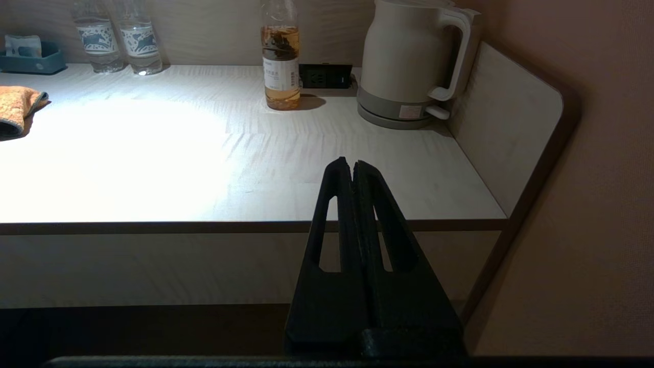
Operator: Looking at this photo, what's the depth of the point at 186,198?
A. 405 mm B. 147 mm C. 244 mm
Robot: A.
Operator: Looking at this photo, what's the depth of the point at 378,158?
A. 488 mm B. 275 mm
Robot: A.
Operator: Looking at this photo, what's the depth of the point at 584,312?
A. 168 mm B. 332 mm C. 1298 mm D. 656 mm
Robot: B.
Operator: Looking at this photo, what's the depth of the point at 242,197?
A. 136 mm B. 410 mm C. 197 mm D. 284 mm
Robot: B.
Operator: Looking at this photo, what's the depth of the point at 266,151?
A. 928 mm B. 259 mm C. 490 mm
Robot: C.
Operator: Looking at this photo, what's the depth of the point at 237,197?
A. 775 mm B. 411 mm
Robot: B.
